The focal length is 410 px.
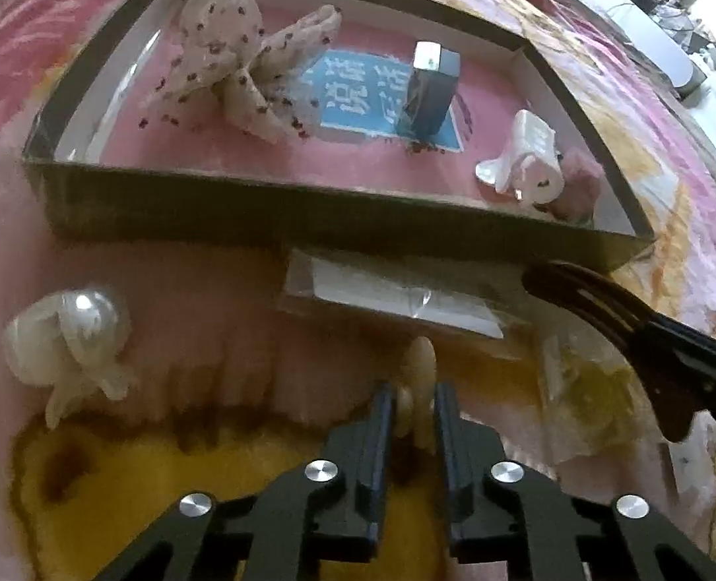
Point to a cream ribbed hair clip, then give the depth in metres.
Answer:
[418, 385], 0.121 metres

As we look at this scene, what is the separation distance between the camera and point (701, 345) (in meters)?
0.115

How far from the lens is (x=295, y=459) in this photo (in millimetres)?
118

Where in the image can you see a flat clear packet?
(400, 295)

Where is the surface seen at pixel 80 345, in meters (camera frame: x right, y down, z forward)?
(-0.073, 0.014, 0.087)

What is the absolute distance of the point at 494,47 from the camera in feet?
0.968

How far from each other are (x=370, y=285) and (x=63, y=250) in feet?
0.388

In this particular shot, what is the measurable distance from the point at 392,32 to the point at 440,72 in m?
0.136

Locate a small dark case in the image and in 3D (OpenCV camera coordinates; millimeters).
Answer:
(428, 88), at (33, -102, 185)

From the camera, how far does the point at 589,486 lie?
0.139 meters

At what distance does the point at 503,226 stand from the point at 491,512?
11.8cm

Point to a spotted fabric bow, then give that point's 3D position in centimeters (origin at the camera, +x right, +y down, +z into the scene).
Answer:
(234,54), at (-6.0, -10.8, 16.0)

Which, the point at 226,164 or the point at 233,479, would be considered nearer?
the point at 233,479

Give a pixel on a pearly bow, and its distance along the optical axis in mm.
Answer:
(66,339), 86 mm

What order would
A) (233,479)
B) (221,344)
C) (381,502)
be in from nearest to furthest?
(381,502), (233,479), (221,344)

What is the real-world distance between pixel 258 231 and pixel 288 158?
52 mm

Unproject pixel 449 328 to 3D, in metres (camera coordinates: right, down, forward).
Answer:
(0.030, 0.013, 0.131)

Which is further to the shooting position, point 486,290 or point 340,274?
point 486,290

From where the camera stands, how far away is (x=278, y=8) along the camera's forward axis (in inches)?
9.65

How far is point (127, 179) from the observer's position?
108mm

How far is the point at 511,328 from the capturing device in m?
0.170

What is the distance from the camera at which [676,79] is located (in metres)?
1.161
